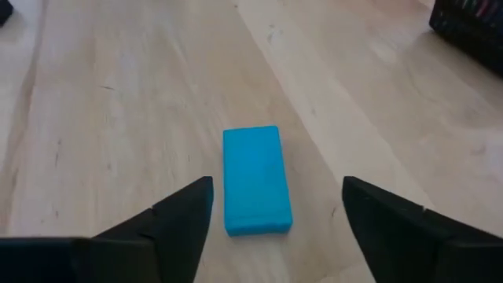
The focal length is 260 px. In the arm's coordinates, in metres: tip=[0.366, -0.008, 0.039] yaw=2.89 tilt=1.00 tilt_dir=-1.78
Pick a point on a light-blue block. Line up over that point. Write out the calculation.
Light-blue block: at (257, 209)
Where the gripper would land: (275, 209)
Gap right in the picture ≈ -0.009 m
Gap up in the picture ≈ 0.001 m
Picture right, in the arm's axes = (cos(yaw), sin(yaw)) = (cos(2.89), sin(2.89)) = (-0.969, 0.249)
Picture up, in the arm's axes = (-sin(yaw), cos(yaw)) = (-0.249, -0.969)
Move = gap right × picture right + gap up × picture up = -0.009 × (-0.969, 0.249) + 0.001 × (-0.249, -0.969) = (0.008, -0.003) m
New position = tip + move = (0.366, -0.008) + (0.008, -0.003) = (0.374, -0.011) m
Distance to move = √(0.008² + (-0.003)²) = 0.009 m
Lined up already (within 0.02 m)? 0.009 < 0.02, so yes
